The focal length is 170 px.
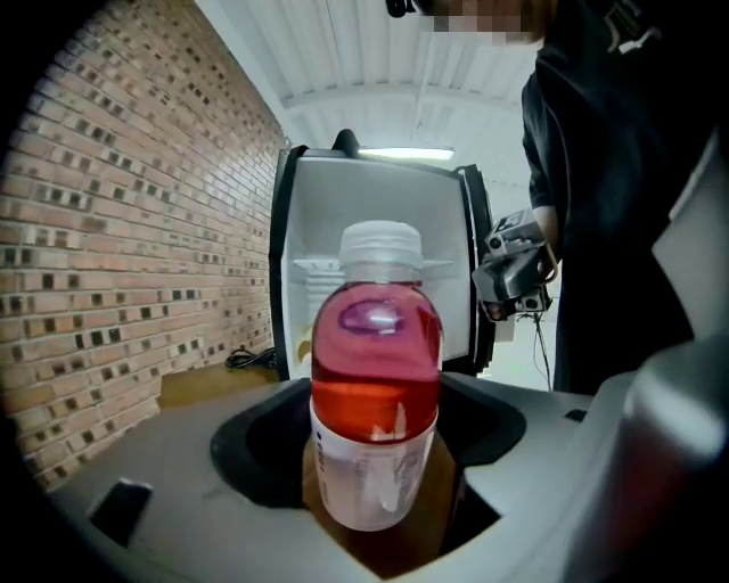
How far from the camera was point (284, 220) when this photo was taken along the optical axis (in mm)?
257

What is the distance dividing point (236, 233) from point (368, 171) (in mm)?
1017

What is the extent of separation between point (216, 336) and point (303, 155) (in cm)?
99.9

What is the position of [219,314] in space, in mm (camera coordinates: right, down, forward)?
(-821, 136, 789)

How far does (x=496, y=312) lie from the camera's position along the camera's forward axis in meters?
0.23

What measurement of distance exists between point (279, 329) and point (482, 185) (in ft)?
1.76

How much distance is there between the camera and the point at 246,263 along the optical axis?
3.342 feet

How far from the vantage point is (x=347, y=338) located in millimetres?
83

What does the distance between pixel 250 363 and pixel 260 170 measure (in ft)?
4.56

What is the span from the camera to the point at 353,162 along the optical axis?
29.5cm

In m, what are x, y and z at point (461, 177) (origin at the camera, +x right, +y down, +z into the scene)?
(0.248, -0.294, 0.362)

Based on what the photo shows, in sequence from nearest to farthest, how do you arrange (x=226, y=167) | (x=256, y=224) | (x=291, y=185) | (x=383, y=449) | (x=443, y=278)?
(x=383, y=449), (x=291, y=185), (x=443, y=278), (x=226, y=167), (x=256, y=224)

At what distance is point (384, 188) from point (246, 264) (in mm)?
1073

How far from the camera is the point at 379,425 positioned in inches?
2.91

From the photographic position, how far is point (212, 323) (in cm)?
73.9

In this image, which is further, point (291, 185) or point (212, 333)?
point (212, 333)

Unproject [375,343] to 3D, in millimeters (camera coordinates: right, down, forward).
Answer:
(5, 25, 79)

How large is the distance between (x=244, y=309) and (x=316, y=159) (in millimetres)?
1073

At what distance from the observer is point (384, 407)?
0.07 meters

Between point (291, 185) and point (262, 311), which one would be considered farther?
point (262, 311)

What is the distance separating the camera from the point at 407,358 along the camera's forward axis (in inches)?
3.11

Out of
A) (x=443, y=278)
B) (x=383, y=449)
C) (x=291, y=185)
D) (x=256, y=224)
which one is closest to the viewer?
(x=383, y=449)

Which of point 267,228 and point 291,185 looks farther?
point 267,228
